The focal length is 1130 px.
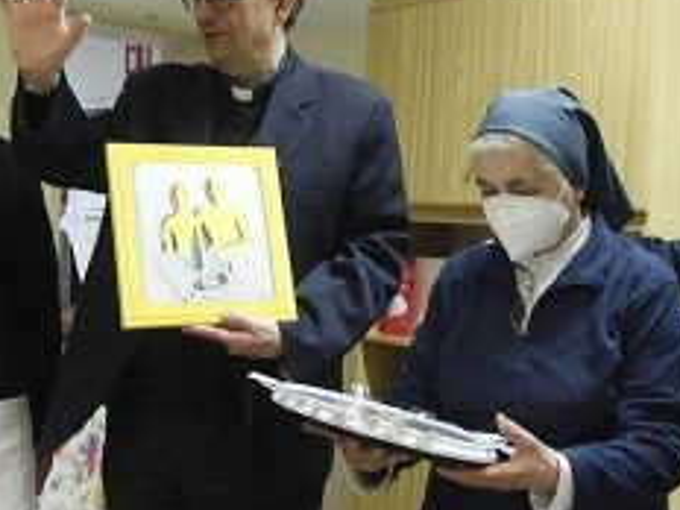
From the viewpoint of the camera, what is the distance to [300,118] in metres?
1.78

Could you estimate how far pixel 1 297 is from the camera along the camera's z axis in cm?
190

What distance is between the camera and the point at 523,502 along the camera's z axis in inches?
62.2

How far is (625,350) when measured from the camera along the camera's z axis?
5.21ft

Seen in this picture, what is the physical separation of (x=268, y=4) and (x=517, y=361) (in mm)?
646

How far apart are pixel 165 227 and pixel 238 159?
0.54 ft

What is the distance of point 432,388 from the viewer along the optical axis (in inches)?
68.3

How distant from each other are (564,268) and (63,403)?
2.57ft

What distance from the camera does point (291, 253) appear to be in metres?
1.76

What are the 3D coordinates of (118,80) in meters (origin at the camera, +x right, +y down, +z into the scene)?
(-0.86, -0.66, 4.36)

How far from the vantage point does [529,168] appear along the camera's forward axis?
159 centimetres

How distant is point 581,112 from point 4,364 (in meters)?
1.02

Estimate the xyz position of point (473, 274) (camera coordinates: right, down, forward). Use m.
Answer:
(0.19, 0.03, 1.71)

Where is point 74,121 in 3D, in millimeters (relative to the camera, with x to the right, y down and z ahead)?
(-420, -208, 1774)

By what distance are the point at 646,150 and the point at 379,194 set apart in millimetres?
1405

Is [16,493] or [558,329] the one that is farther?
[16,493]

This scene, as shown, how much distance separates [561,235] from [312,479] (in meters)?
0.54

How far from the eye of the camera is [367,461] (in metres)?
1.59

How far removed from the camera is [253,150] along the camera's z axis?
5.40ft
